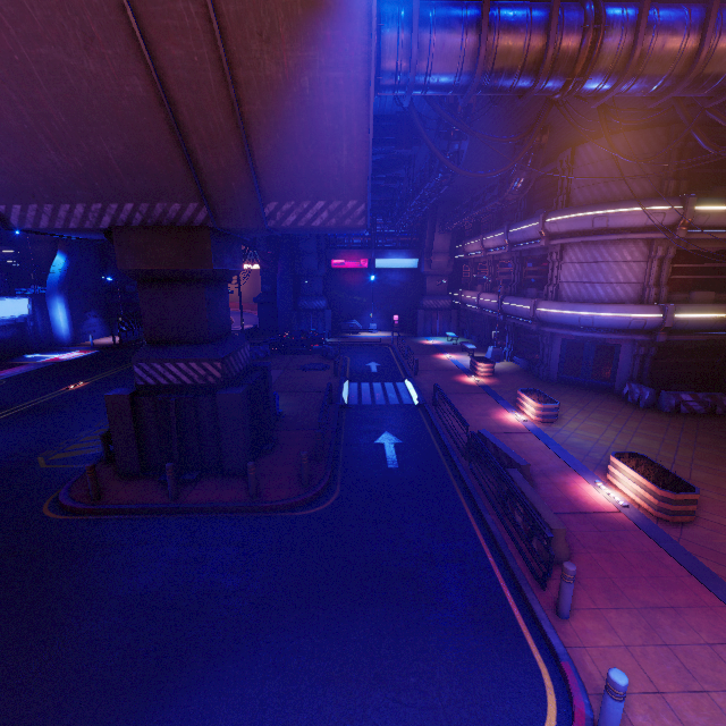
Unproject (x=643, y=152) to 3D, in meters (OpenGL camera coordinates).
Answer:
(12.69, 9.51, -16.41)

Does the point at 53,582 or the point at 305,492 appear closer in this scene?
the point at 53,582

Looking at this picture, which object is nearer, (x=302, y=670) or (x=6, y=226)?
(x=302, y=670)

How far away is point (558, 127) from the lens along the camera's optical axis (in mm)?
16734

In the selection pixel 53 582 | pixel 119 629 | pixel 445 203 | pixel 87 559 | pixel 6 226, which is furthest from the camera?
pixel 445 203

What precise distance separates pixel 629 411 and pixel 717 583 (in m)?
10.8

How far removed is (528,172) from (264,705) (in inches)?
825

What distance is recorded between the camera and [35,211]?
31.8 ft

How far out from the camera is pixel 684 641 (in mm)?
6164

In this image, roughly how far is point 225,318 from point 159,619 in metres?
8.78

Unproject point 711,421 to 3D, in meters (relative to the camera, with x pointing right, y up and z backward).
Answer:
(14.81, -2.48, -15.41)

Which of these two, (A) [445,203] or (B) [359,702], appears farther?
(A) [445,203]

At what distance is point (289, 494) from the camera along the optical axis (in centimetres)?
1040

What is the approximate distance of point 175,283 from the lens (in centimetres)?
1092

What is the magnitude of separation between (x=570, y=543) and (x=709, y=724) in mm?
3485

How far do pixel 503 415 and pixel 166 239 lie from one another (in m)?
14.4

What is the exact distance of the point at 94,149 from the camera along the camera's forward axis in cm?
836

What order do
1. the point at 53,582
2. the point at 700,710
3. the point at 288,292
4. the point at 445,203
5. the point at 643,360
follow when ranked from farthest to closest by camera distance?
the point at 288,292 → the point at 445,203 → the point at 643,360 → the point at 53,582 → the point at 700,710

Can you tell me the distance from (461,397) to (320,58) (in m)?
15.1

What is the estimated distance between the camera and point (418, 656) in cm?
613

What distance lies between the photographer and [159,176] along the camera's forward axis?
8.94 m

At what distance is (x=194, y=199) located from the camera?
9.48 metres

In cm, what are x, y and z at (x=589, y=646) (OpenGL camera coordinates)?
(380, -475, -609)
